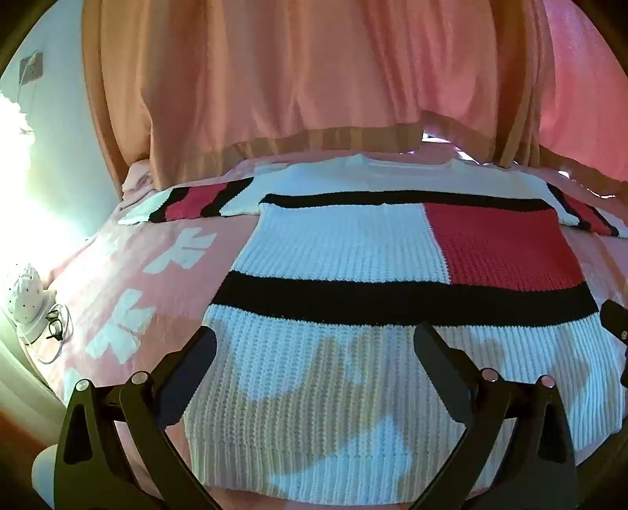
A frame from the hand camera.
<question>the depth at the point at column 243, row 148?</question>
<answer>0.557 metres.</answer>
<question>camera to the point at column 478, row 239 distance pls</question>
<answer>0.246 metres.</answer>
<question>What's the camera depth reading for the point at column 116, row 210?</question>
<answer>0.529 metres.</answer>
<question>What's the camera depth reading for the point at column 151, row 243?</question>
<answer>0.360 metres.</answer>
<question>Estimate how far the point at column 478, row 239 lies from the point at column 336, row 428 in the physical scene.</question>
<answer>0.258 metres.</answer>
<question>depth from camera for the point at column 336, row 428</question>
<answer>0.129 metres.</answer>
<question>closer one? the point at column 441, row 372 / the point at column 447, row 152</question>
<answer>The point at column 441, row 372.</answer>
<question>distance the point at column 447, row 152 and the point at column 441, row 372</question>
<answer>0.653 metres.</answer>
